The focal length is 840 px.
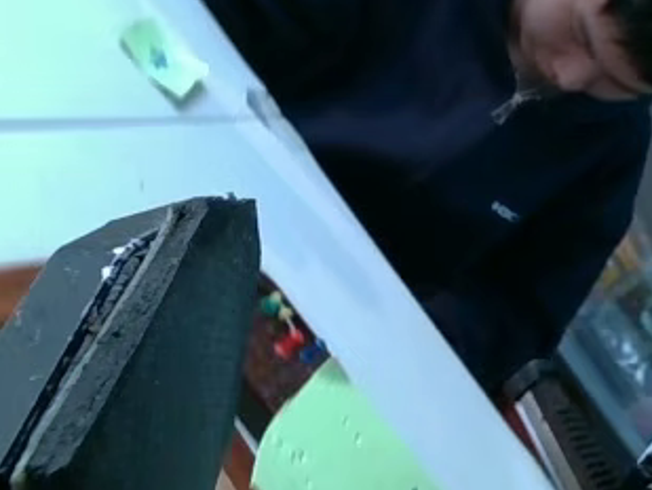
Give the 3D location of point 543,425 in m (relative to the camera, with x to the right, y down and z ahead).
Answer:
(0.062, 0.051, 0.235)

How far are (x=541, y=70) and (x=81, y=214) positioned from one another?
0.567 m

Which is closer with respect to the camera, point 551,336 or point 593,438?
point 593,438

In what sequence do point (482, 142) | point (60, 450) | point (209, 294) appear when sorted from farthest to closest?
1. point (482, 142)
2. point (209, 294)
3. point (60, 450)

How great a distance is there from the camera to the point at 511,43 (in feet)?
2.742

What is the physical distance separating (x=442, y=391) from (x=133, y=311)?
0.561 m

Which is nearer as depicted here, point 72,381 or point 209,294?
point 72,381

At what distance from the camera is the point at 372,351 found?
54.7 centimetres

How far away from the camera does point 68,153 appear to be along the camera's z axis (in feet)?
1.255

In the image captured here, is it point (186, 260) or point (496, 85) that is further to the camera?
point (496, 85)

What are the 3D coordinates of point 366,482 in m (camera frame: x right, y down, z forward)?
(0.019, 0.107, 0.387)

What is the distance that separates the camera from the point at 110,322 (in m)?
0.072

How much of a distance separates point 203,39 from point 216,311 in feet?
1.981

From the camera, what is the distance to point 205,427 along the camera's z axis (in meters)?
0.088

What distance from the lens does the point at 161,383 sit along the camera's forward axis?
0.076 meters

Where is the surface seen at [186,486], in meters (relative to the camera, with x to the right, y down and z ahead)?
(-0.013, 0.023, 0.084)

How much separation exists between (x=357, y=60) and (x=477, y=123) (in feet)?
0.515

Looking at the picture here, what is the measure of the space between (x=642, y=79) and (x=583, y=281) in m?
0.304

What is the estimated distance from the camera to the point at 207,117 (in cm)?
55.9

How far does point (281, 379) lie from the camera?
15.07 inches

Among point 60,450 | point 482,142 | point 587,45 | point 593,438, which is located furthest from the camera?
point 482,142

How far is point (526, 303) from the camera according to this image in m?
0.927

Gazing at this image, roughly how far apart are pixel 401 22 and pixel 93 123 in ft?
1.751
